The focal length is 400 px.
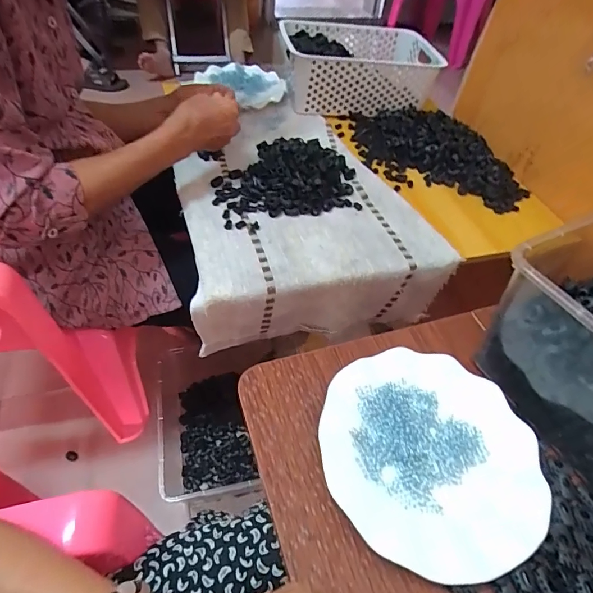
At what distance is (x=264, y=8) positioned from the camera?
2.209 m

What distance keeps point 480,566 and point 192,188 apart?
0.566 meters

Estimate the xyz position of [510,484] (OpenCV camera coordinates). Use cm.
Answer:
(17.8, 15.6, 32.8)

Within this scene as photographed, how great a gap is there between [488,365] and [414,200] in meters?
0.357

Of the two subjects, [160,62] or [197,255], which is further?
[160,62]

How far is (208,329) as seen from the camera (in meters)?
0.514

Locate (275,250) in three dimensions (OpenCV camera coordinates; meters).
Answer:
(-0.029, -0.063, 0.536)

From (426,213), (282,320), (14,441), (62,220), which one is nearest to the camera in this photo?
(62,220)

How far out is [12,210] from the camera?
427 millimetres

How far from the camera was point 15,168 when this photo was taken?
1.392ft

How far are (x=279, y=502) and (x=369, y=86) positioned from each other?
28.84 inches

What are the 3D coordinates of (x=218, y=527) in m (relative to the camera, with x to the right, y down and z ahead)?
(-0.079, 0.233, 0.398)

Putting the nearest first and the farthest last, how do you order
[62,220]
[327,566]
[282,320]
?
[327,566]
[62,220]
[282,320]

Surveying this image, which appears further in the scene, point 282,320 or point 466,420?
point 282,320

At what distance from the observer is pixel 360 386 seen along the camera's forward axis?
0.370 metres

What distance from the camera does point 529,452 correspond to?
1.120 ft

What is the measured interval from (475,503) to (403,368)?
0.125m

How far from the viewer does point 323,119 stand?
77.4 cm

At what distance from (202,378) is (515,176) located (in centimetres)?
76.1

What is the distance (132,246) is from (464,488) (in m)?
0.529

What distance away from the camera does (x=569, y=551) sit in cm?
30.4

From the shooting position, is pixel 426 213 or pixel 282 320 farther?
pixel 426 213

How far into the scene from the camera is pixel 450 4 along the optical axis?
2.279m
